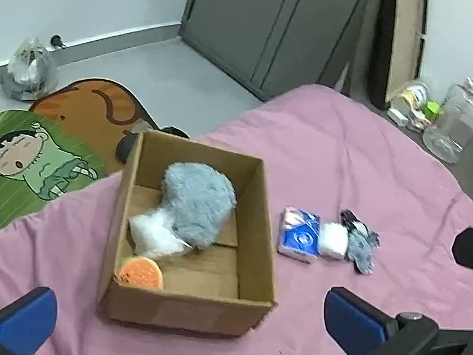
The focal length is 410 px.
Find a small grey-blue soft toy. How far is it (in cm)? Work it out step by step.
Location: (197, 194)
Edge pixels: (163, 185), (226, 219)
Apparent size = sqrt((226 - 163)^2 + (219 - 185)^2) = 72 px
Physical size ≈ 8.1 cm
Depth = focal length * physical size / apparent size = 410 * 8.1 / 72 = 46.1 cm
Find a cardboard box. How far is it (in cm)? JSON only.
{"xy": [224, 286], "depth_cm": 47.0}
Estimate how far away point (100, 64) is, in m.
1.54
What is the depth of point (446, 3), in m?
0.98
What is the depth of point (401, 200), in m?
0.66
